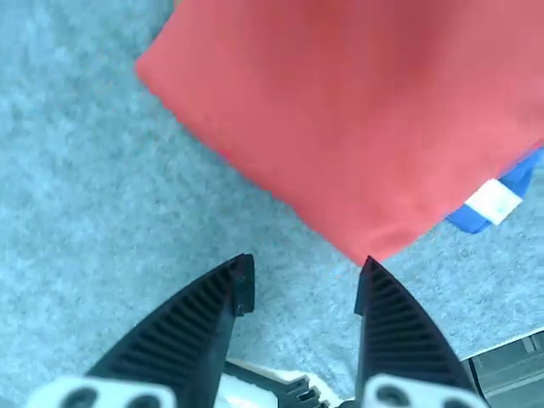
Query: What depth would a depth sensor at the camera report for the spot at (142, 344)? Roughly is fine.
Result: 3 in
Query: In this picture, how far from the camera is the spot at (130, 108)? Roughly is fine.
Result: 8 in
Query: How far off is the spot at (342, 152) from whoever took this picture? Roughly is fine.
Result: 6 in
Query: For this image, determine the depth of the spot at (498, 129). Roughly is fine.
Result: 6 in
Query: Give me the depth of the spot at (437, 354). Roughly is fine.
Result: 3 in
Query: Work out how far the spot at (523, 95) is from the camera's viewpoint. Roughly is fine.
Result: 6 in
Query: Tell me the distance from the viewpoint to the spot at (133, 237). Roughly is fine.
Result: 9 in
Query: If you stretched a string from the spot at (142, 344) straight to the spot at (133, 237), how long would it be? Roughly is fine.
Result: 6 in
